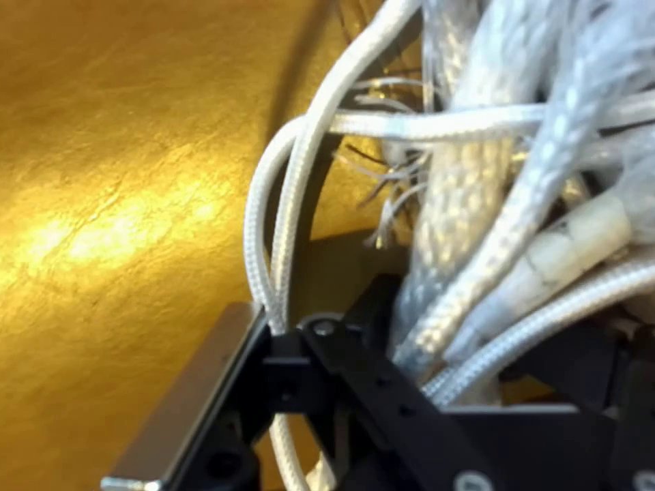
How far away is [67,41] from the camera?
0.525 feet

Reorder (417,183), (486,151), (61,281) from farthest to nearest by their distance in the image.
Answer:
(61,281) > (417,183) > (486,151)

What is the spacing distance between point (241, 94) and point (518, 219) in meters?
0.091

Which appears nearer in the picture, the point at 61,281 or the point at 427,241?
the point at 427,241

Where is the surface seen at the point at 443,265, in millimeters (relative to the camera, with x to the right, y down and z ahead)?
(30, 5, 129)

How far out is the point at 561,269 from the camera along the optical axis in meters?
0.115

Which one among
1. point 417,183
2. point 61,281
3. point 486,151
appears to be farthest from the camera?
point 61,281

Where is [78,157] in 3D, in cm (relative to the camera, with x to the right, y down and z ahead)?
(-8.1, -2.9, 16.8)

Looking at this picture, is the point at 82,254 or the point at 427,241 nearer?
the point at 427,241

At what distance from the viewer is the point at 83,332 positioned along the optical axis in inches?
7.16

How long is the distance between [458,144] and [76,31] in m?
0.122

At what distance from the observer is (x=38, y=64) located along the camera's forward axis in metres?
0.163

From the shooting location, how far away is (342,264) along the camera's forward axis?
0.163m

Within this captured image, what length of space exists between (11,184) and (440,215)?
14.3 cm

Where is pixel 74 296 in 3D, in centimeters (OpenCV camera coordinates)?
(-8.8, 1.8, 17.9)

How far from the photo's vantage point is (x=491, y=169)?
12.3cm

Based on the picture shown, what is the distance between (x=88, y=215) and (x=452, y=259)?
0.121 metres

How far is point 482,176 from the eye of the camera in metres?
0.124

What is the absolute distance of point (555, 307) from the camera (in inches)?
4.59

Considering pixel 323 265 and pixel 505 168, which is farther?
pixel 323 265

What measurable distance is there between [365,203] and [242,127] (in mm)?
45

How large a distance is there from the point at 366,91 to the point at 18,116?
0.113 meters

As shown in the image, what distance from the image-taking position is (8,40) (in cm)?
16.3
